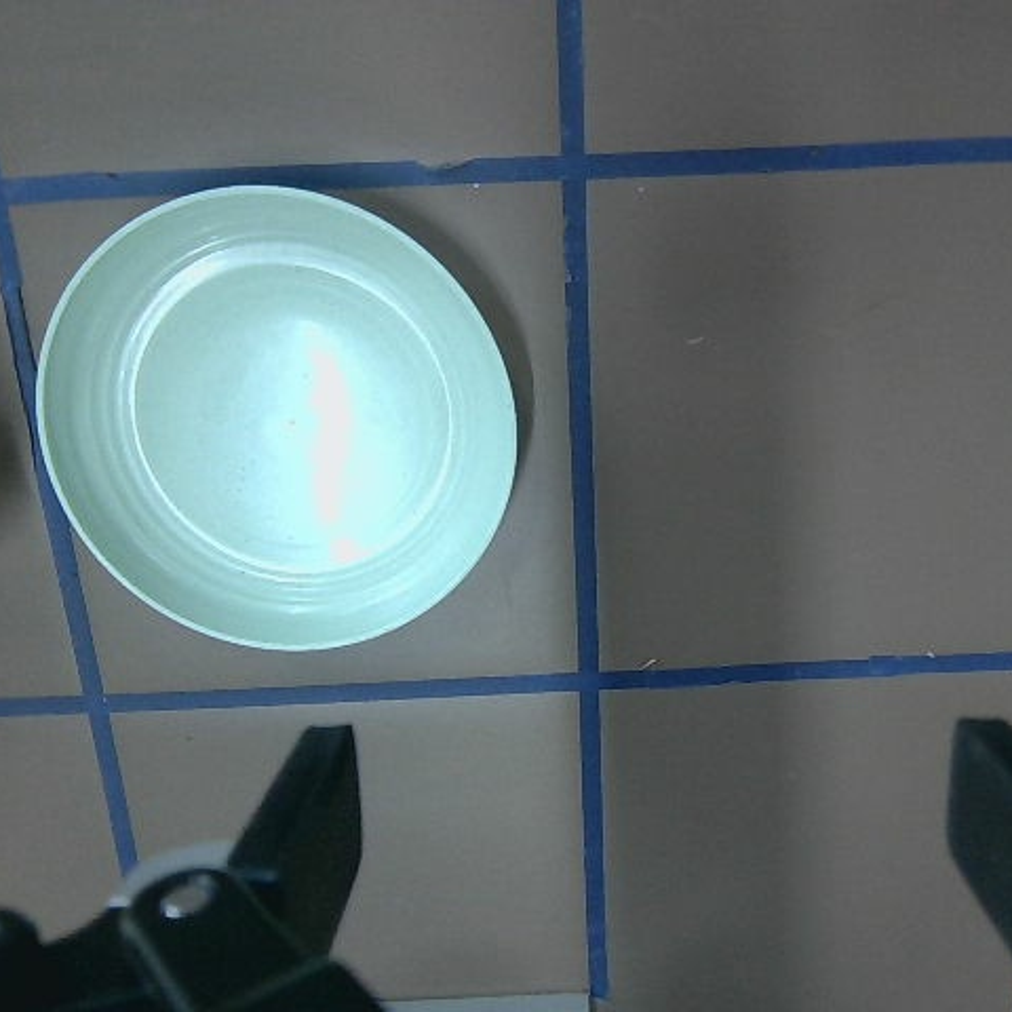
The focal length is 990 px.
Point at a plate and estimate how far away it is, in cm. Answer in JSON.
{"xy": [277, 426], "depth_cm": 43.4}
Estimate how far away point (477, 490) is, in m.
0.433
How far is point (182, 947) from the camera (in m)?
0.091
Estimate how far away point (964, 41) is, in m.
0.398
